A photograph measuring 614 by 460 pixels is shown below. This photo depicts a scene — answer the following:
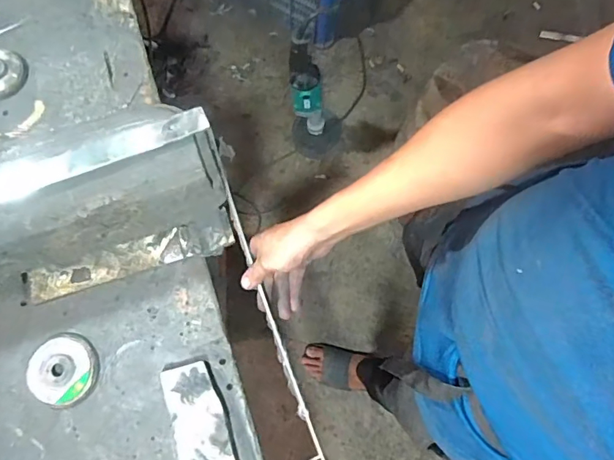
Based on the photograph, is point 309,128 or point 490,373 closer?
point 490,373

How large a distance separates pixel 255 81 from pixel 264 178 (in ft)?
1.308

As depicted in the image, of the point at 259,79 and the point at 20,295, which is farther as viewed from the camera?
the point at 259,79

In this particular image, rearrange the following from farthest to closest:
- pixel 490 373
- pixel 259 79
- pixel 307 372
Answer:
pixel 259 79 > pixel 307 372 > pixel 490 373

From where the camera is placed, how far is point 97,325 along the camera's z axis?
580 mm

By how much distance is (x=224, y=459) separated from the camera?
52.6 cm

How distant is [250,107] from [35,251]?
51.08 inches

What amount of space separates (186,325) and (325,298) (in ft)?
3.105

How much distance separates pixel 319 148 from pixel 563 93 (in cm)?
123.9

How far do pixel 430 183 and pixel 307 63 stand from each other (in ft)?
2.779

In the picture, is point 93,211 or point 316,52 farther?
point 316,52

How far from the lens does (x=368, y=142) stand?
168.4 cm

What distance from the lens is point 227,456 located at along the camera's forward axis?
1.730 ft

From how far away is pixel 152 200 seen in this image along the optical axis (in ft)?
1.668

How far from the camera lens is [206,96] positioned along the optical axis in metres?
1.723

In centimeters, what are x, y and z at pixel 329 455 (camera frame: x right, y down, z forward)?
(6.3, 64.1, 134.3)

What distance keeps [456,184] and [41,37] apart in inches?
25.59

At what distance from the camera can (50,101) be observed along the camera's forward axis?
670mm

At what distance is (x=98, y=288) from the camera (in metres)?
0.590

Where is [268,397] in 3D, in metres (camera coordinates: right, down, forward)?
(-0.116, 0.498, 1.389)

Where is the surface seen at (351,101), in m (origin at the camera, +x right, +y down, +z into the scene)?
(0.159, -0.472, 1.736)

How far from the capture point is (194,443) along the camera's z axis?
530 mm

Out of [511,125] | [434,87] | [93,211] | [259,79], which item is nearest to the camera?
[511,125]
